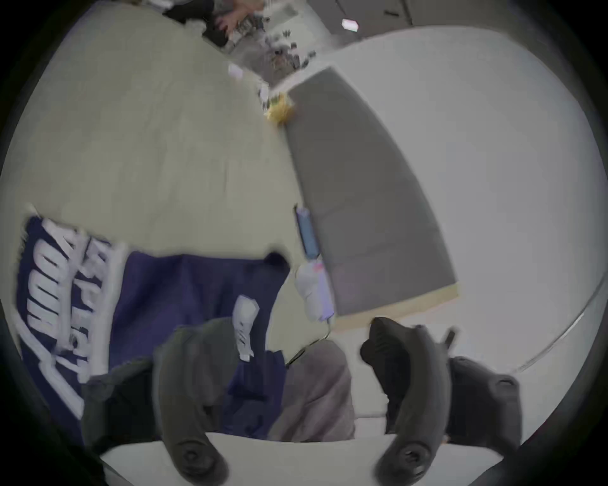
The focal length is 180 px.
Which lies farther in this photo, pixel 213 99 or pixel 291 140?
pixel 291 140

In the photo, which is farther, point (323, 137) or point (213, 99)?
point (323, 137)

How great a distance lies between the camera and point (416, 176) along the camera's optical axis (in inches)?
17.62

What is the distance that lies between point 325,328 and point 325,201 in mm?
393

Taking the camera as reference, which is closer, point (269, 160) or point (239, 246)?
point (239, 246)

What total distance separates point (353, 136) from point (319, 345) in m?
0.649

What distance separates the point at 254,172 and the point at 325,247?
12.08 inches

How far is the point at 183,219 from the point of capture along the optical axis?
0.710ft

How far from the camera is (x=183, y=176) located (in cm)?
23.0

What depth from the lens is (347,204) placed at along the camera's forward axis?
541mm

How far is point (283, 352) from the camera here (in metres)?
0.299

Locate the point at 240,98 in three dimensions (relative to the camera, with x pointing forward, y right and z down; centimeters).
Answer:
(46.5, -22.1, -50.5)

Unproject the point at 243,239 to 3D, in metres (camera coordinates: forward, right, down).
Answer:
(0.318, -0.111, -0.007)

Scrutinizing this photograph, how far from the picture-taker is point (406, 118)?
20.58 inches

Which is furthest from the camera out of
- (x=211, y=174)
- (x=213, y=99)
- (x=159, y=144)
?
(x=213, y=99)

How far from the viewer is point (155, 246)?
0.560 feet

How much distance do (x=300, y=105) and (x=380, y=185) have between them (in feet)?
1.913

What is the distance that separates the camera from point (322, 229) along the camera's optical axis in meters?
0.577

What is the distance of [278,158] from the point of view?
22.49 inches

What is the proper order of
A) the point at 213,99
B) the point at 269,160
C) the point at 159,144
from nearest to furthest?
the point at 159,144 → the point at 213,99 → the point at 269,160

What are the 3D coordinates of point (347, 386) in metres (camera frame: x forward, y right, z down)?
(0.276, 0.084, 0.282)

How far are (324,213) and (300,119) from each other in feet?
1.579

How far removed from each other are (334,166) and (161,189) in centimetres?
52.3
